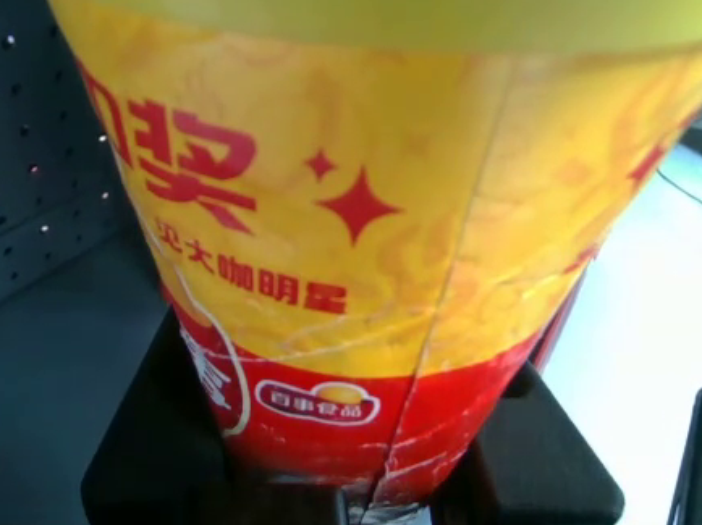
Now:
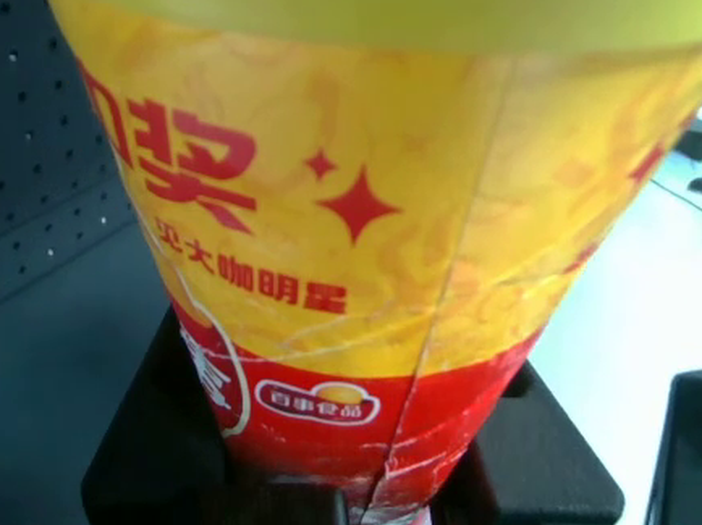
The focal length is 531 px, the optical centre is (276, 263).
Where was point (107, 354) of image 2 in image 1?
[132, 350]
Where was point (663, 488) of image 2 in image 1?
[686, 501]
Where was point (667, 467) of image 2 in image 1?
[690, 483]
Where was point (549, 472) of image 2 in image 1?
on the gripper
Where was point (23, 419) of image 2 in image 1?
[45, 416]
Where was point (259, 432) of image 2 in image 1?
on the gripper
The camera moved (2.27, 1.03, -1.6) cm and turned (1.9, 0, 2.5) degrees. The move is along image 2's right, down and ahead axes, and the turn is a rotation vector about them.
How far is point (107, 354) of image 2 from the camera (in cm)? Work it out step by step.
In image 1: (132, 350)
Lens distortion: small
Without the rotation = (132, 350) rotated by (-1.9, 0, -2.5) degrees = (135, 374)
Disparity in x = 135 − 107 = 28 px
Pixels from centre = 135 − 276 = -141 px
Depth = (focal length × move right − pixels from centre × move ahead) ÷ disparity = (531 × 2.27 − (-141) × (-1.6)) ÷ 28 = (1205.37 − 225.6) ÷ 28 = 979.77 ÷ 28 = 35.0 cm
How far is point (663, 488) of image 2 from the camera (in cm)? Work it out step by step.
In image 1: (686, 501)
Lens distortion: small
Without the rotation = (686, 501) rotated by (-1.9, 0, -2.5) degrees = (703, 504)
Disparity in x = 703 − 663 = 40 px
Pixels from centre = 703 − 276 = 427 px
Depth = (focal length × move right − pixels from centre × move ahead) ÷ disparity = (531 × 2.27 − 427 × (-1.6)) ÷ 40 = (1205.37 − (-683.2)) ÷ 40 = 1888.57 ÷ 40 = 47.2 cm
